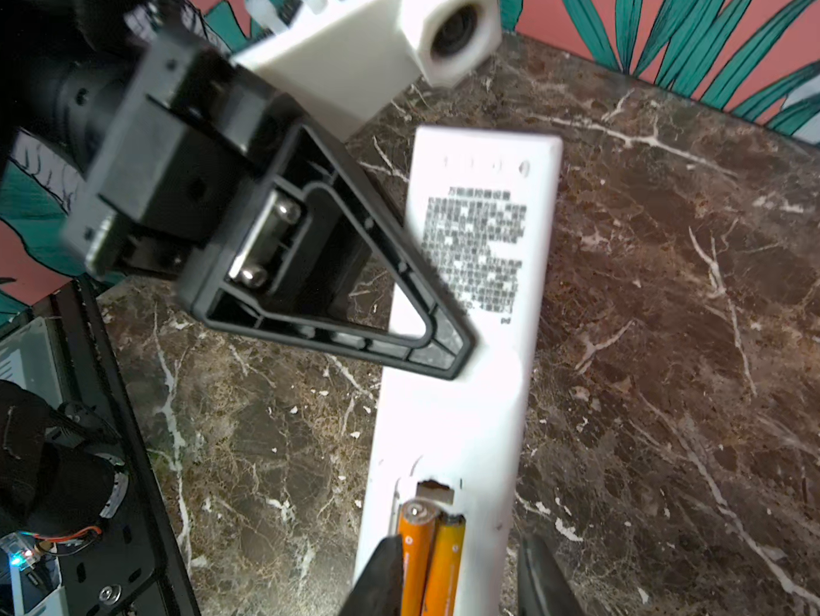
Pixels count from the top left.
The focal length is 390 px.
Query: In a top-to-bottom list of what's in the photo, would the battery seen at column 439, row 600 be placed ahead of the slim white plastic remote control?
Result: no
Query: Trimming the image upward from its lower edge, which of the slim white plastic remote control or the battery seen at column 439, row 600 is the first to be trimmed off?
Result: the battery
